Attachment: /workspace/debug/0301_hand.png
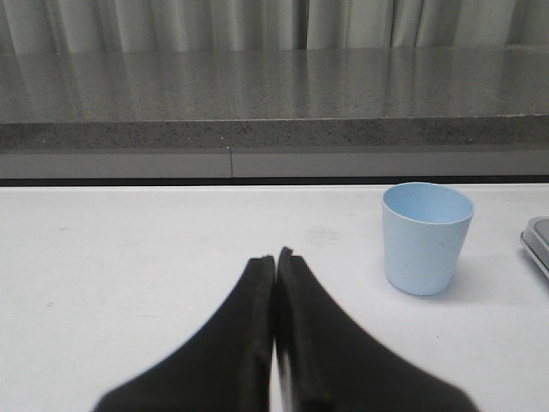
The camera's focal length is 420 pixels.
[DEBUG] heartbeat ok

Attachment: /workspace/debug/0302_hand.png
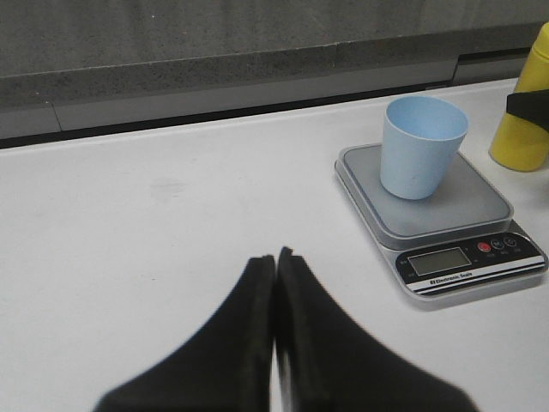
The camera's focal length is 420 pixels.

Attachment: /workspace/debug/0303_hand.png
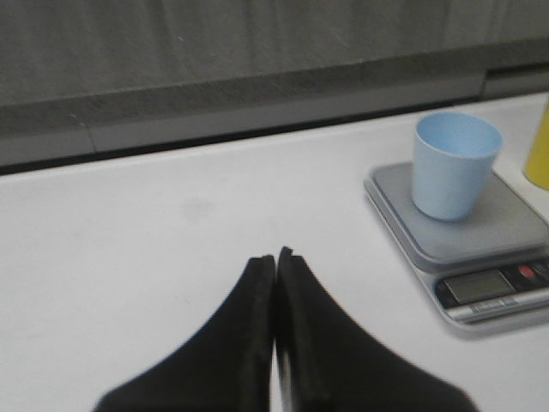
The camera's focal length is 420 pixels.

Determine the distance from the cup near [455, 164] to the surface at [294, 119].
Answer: 0.30 meters
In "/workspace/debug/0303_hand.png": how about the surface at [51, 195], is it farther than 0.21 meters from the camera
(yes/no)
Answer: Yes
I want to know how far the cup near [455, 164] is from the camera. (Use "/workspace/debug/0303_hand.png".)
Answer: 0.36 meters
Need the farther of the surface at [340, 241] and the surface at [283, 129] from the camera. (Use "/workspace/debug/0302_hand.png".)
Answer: The surface at [283, 129]
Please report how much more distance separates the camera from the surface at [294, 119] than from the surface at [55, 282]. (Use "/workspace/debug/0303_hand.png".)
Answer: 0.21 meters
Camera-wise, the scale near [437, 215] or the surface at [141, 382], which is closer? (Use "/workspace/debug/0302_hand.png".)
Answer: The surface at [141, 382]
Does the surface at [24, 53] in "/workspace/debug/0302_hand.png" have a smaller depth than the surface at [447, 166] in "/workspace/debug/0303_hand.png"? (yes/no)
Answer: No
